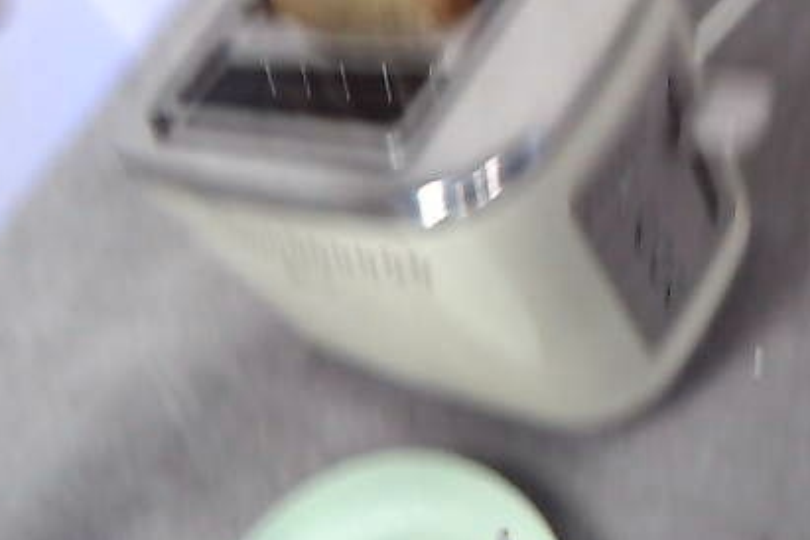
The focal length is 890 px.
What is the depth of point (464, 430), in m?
0.464
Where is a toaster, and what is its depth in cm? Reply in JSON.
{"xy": [485, 209], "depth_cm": 29.1}
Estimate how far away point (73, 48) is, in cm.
146.8
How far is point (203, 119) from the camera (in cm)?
39.9
